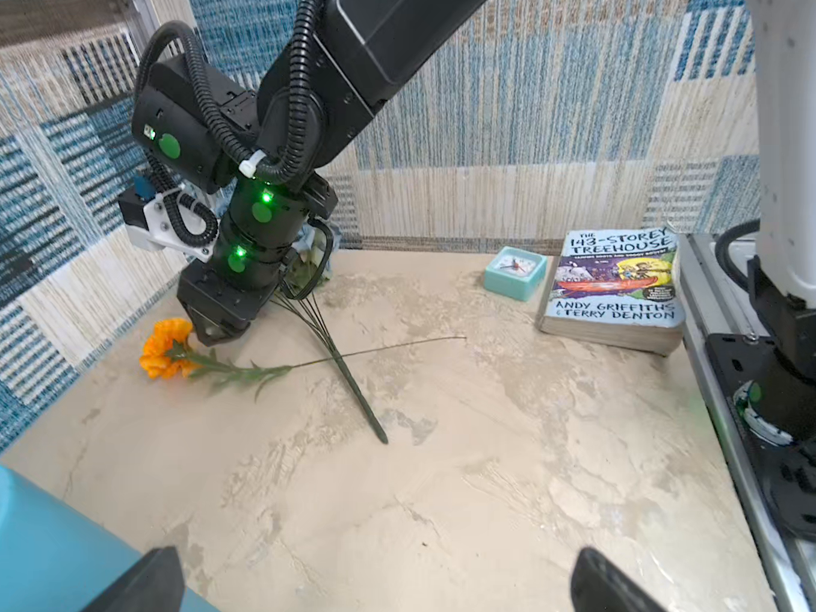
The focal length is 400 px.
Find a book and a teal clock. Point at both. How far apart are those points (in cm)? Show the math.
Book: pixel (617, 284), depth ≈ 47.3 cm
Teal clock: pixel (515, 272), depth ≈ 51.8 cm
Difference in the image plane ≈ 10.7 cm
Depth difference = 51.8 - 47.3 = 4.5 cm
Total distance = sqrt(difference in the image plane^2 + depth difference^2) = sqrt(10.7^2 + 4.5^2) = 11.6 cm
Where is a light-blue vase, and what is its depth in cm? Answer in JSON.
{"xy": [5, 585], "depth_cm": 12.8}
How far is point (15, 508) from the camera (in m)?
0.137
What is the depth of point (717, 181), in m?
0.518
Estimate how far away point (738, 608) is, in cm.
26.2
